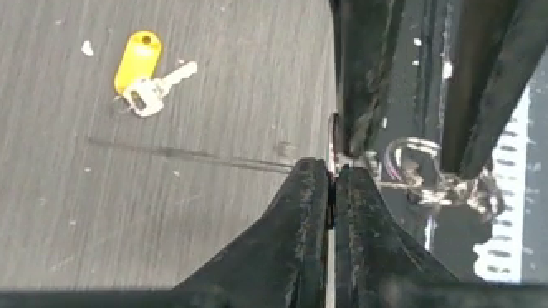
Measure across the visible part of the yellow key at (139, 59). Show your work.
True size ≈ 4.1 cm
Edge pixels: (130, 86), (150, 31)
Size in the image = √((150 − 130)² + (86 − 31)²) = 59 px
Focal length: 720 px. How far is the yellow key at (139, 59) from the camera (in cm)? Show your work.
Distance from the camera = focal length × true size / size in the image = 720 × 4.1 / 59 = 50.0 cm
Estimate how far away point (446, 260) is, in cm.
49.1
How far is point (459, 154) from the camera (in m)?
0.134
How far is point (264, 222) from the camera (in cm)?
10.6
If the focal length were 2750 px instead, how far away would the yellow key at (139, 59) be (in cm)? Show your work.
Distance from the camera = focal length × true size / size in the image = 2750 × 4.1 / 59 = 191.1 cm
